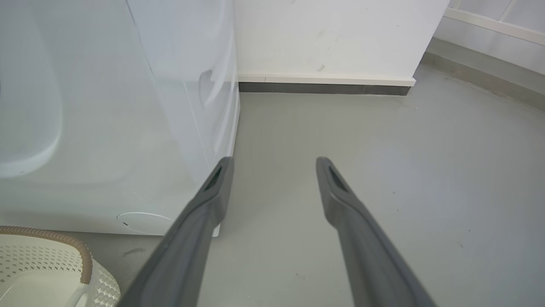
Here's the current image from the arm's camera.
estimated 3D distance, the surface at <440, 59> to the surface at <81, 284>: 150 cm
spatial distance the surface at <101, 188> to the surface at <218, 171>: 29 cm
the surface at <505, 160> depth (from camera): 63 cm
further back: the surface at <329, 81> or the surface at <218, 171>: The surface at <329, 81>
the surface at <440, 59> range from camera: 104 cm
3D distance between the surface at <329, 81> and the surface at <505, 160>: 63 cm
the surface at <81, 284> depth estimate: 26 cm
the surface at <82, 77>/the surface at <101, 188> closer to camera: The surface at <82, 77>
